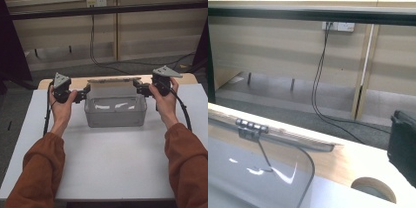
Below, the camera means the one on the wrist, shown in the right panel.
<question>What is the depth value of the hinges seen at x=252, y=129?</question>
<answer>It's roughly 18.0 cm from the lens.</answer>
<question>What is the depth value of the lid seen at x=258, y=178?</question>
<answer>It's roughly 24.7 cm from the lens.</answer>
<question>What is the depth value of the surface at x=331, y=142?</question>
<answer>It's roughly 34.9 cm from the lens.</answer>
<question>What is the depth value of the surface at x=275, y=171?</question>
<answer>It's roughly 25.8 cm from the lens.</answer>
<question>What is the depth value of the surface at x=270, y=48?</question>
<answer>It's roughly 140.7 cm from the lens.</answer>
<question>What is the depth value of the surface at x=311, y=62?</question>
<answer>It's roughly 138.0 cm from the lens.</answer>
